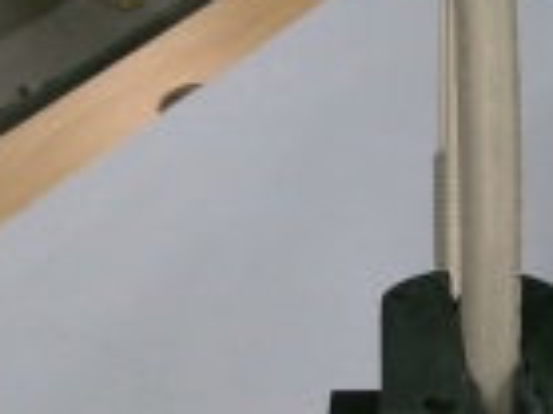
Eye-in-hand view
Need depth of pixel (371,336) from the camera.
43.0 cm

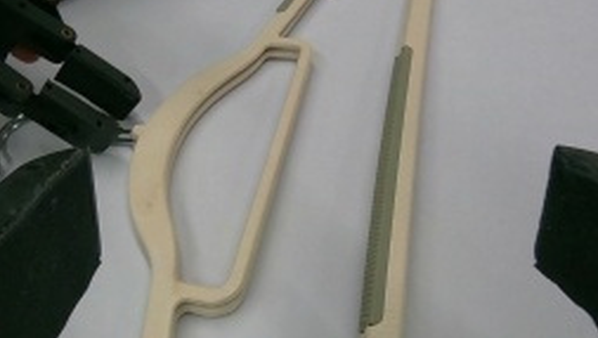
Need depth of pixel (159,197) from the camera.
22.3 cm

